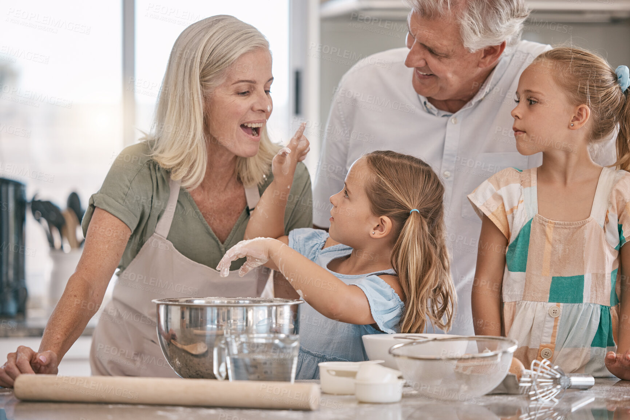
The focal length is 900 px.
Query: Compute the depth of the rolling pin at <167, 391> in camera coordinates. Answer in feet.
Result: Approximately 3.6 ft
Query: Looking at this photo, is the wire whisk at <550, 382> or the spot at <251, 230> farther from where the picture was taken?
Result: The spot at <251, 230>
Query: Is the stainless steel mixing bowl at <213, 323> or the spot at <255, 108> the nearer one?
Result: The stainless steel mixing bowl at <213, 323>
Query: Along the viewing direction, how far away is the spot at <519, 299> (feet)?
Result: Approximately 5.2 ft
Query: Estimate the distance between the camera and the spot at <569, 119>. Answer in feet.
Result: Approximately 5.2 ft
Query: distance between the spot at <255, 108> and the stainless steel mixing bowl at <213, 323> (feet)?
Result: Approximately 2.1 ft
